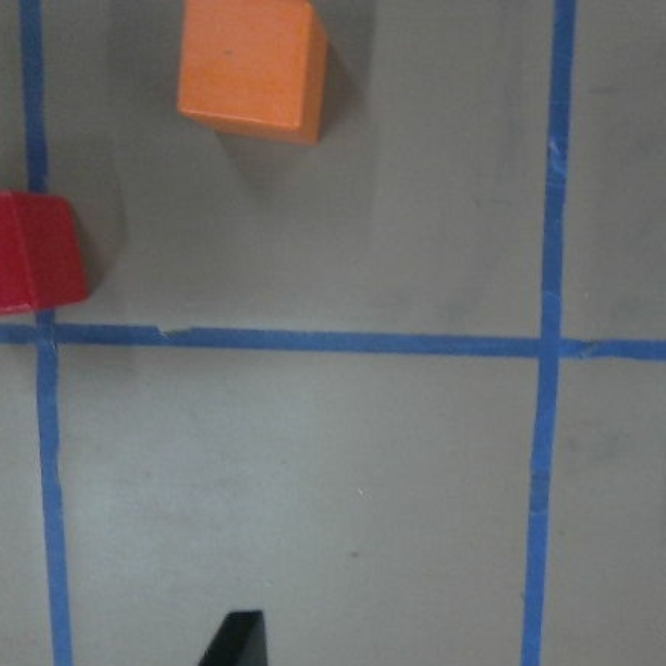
If the robot turns its camera a little to the right, does the red block at <5, 248> move toward the middle of the view? Answer in JSON. Answer: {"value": "no"}
If the image were mistakenly rotated a full 360 degrees, which side of centre would the red block at <5, 248> land on, right or left? Answer in JSON. Answer: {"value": "left"}
